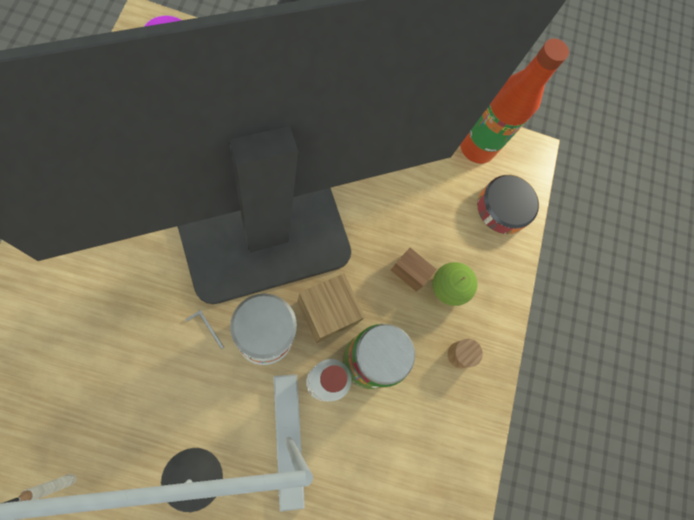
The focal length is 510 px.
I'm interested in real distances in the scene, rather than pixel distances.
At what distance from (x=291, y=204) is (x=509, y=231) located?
354 millimetres

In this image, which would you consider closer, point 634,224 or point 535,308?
point 535,308

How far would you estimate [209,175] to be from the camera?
0.498 metres

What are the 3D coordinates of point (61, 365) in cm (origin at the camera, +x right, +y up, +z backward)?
(-35.5, -13.1, -63.3)

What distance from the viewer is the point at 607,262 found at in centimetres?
147.2

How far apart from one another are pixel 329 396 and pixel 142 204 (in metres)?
0.293

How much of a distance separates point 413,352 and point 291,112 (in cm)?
30.6

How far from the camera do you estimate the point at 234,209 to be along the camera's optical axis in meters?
0.601

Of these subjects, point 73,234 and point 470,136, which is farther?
point 470,136

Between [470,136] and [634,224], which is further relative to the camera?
[634,224]

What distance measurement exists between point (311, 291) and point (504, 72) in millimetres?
330

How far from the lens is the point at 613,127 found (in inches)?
63.11

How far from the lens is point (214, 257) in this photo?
686 millimetres

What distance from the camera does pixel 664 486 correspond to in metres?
1.320

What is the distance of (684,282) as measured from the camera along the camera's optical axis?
1.490 meters

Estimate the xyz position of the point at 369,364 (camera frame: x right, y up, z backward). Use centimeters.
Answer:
(2.5, -11.9, -57.9)

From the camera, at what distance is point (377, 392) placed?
679mm

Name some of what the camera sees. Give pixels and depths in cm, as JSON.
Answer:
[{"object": "can", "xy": [507, 204], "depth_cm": 74.3}, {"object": "hex key", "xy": [207, 325], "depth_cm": 66.6}, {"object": "ball", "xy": [193, 471], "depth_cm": 35.0}, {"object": "pencil", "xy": [48, 488], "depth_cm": 37.3}]
